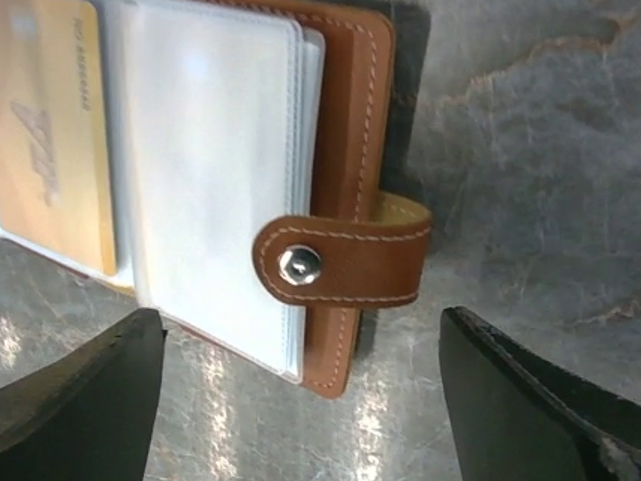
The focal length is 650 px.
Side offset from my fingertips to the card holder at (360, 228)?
With respect to the gripper tips, the lateral displacement of the card holder at (360, 228) is 1.2 centimetres to the right.
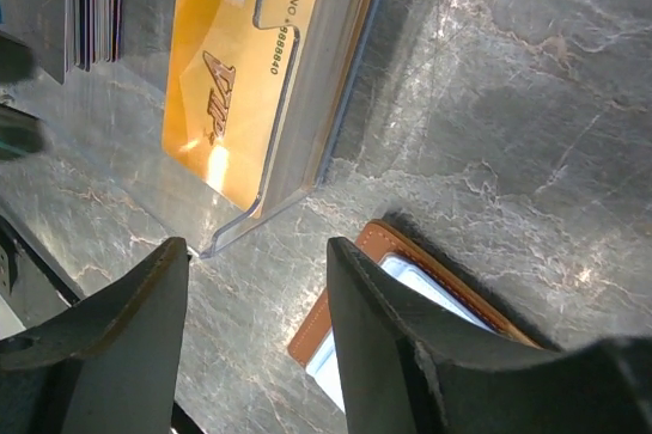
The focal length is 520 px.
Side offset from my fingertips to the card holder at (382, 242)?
With respect to the gripper tips, the lateral displacement of the card holder at (382, 242) is 4.5 centimetres to the right.
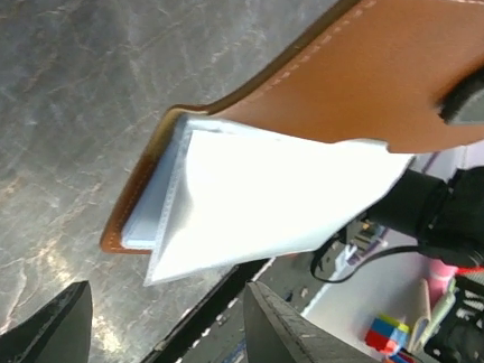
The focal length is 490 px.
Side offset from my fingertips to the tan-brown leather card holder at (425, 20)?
With respect to the gripper tips, the lateral displacement of the tan-brown leather card holder at (425, 20) is 4.8 centimetres to the right.
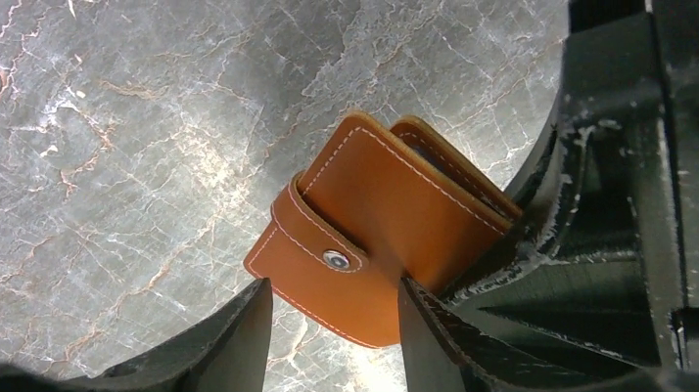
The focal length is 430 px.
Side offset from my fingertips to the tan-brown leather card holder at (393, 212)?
With respect to the gripper tips, the lateral displacement of the tan-brown leather card holder at (393, 212) is 1.7 centimetres to the right.
